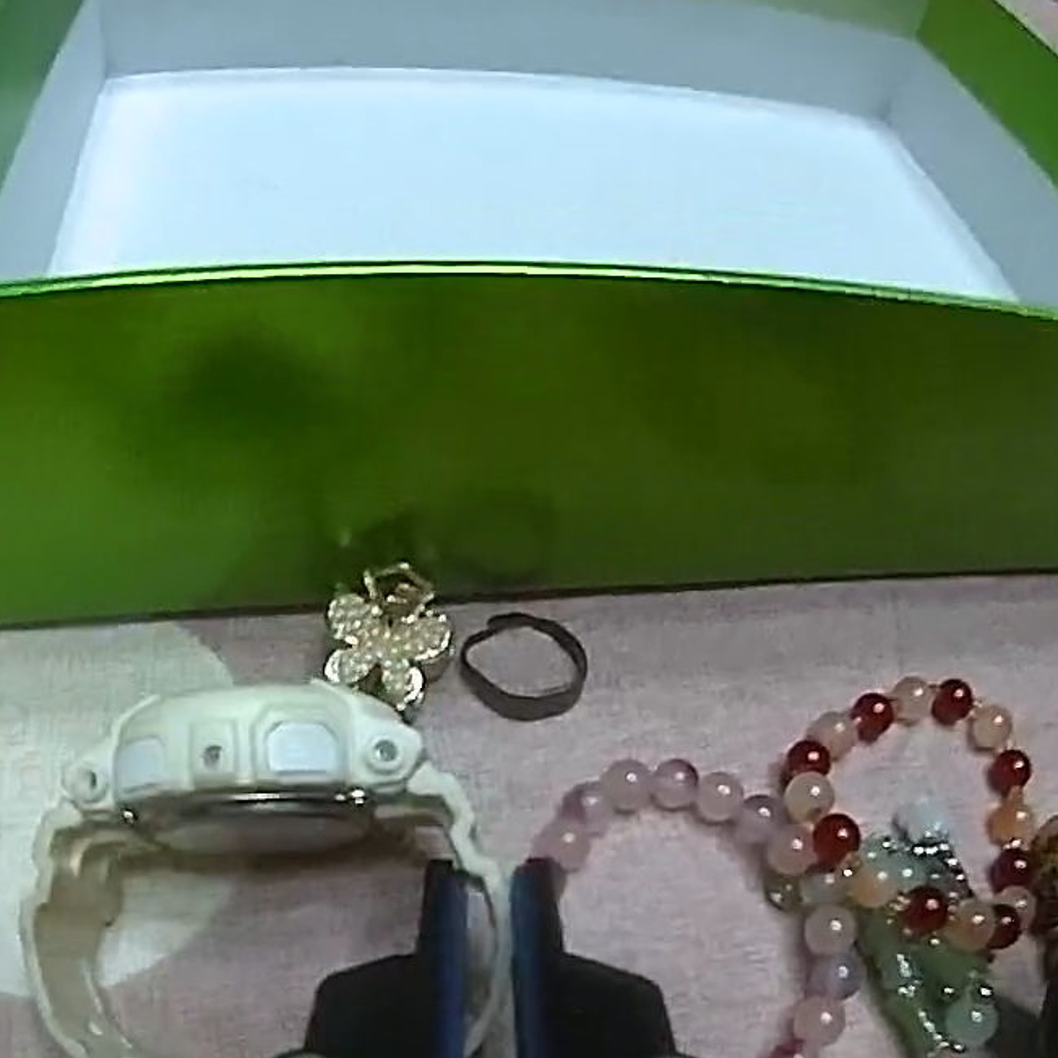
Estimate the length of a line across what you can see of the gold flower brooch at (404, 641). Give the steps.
Real span ≈ 2.1 cm
Edges: (328, 603), (448, 663)
Span in pixels = √((448 - 328)² + (663 - 603)²) = 134 px
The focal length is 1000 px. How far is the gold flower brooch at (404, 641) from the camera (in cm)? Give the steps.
Depth = focal length · real span / span in pixels = 1000 · 2.1 / 134 = 15.7 cm
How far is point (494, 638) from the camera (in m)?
0.173
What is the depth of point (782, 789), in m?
0.165
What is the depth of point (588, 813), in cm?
15.6
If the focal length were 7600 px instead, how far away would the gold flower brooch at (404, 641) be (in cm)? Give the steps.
Depth = focal length · real span / span in pixels = 7600 · 2.1 / 134 = 119.1 cm
